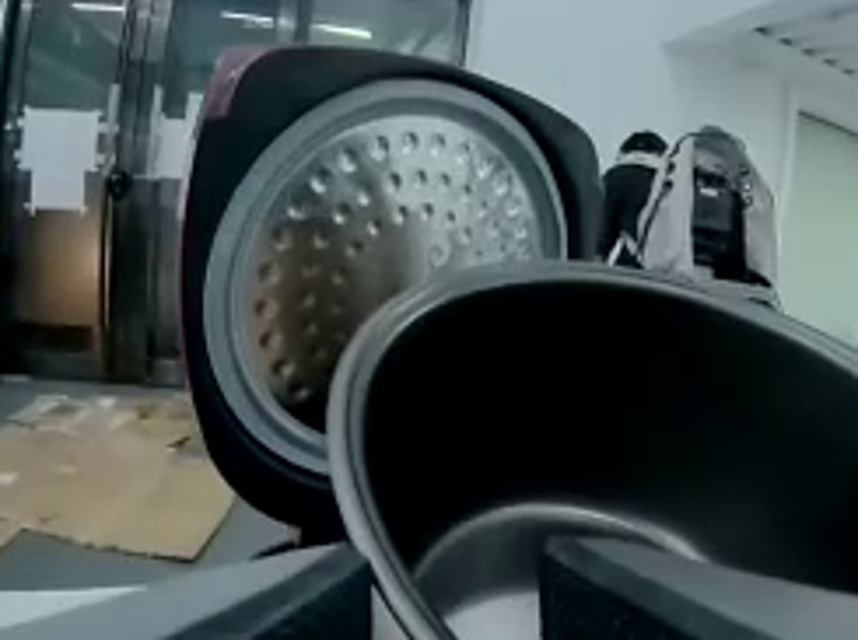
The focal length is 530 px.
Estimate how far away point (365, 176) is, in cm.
26.1
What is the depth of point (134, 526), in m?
1.529
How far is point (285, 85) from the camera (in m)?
0.214
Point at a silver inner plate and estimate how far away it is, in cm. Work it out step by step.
Pixel: (397, 183)
Edges: (221, 375), (510, 116)
Apparent size = √((510 − 221)² + (375 − 116)²) = 388 px
Physical size ≈ 20.8 cm
Distance = focal length × physical size / apparent size = 530 × 20.8 / 388 = 28.4 cm
